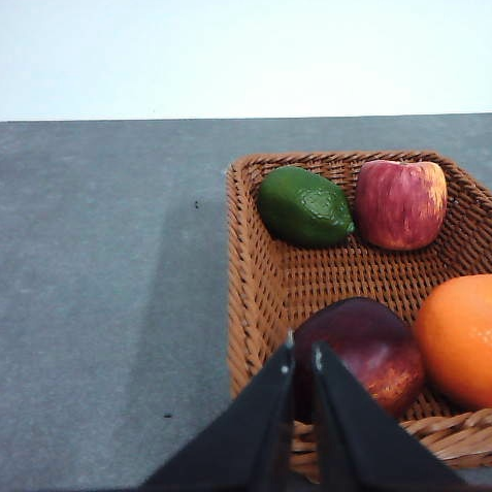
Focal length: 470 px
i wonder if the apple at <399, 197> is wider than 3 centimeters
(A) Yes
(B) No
A
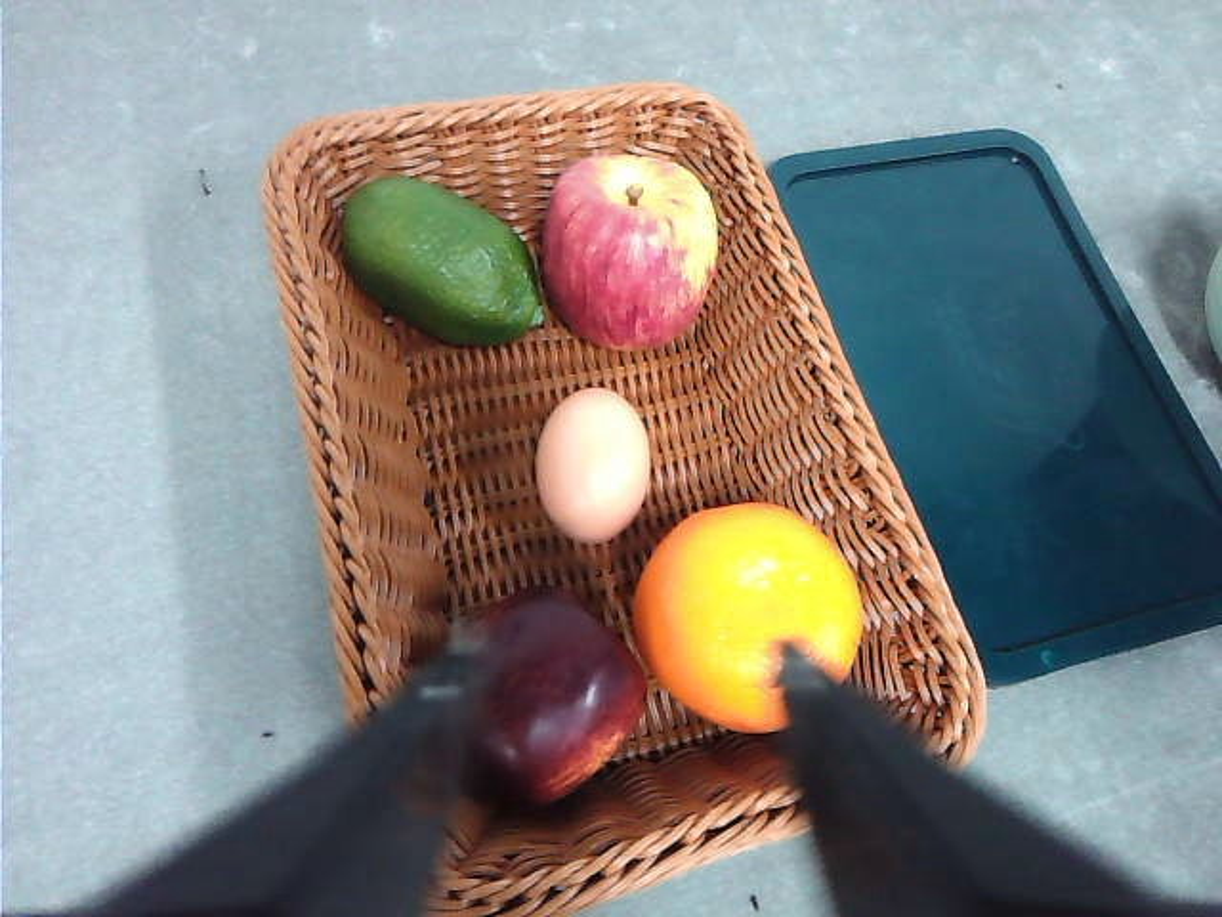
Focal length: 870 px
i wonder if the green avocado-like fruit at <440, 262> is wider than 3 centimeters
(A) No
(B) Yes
B
